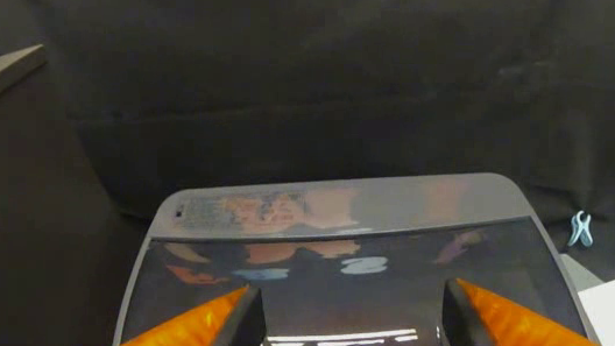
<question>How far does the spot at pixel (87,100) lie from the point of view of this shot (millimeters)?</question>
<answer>714 mm</answer>
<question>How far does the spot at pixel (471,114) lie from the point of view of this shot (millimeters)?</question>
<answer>735 mm</answer>
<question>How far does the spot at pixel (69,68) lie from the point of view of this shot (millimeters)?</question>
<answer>662 mm</answer>
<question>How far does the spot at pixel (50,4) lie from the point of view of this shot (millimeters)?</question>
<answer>561 mm</answer>
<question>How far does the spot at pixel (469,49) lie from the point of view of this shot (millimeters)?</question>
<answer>633 mm</answer>
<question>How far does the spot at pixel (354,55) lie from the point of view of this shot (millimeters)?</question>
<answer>644 mm</answer>
